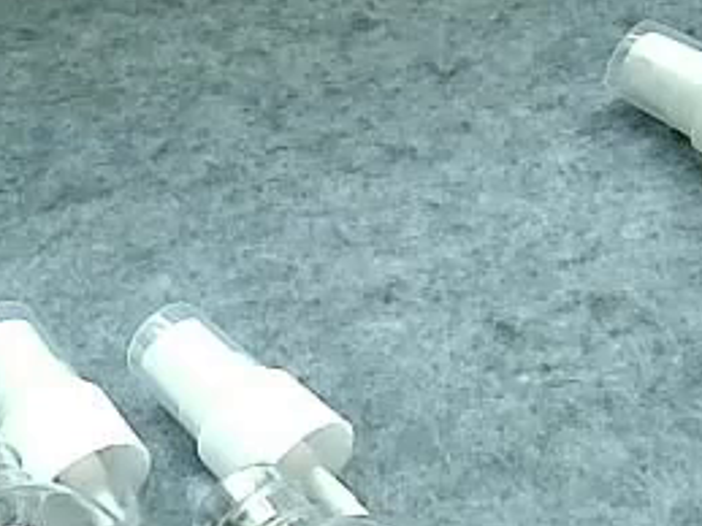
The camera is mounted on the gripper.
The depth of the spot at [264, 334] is 24.5 cm.
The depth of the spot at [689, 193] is 27.4 cm.
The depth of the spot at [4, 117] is 29.0 cm.
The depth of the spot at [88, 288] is 25.3 cm.
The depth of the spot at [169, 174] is 27.7 cm.
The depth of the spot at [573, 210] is 27.0 cm.
